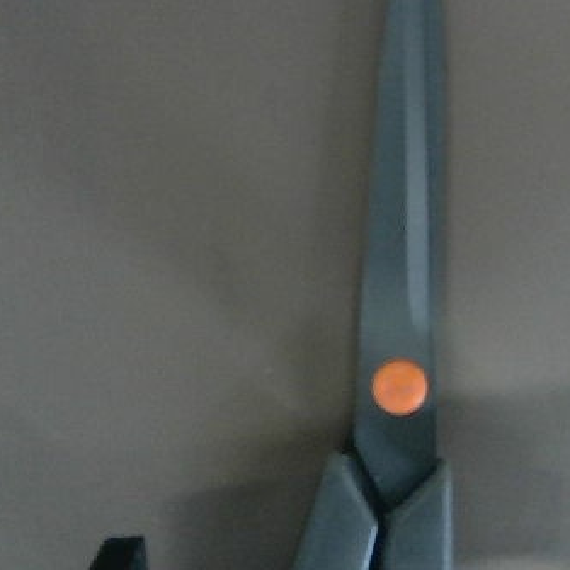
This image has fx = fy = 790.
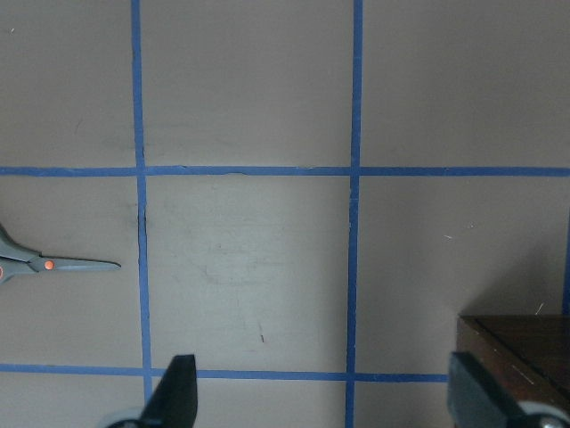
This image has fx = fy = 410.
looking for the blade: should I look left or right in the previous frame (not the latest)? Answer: Right.
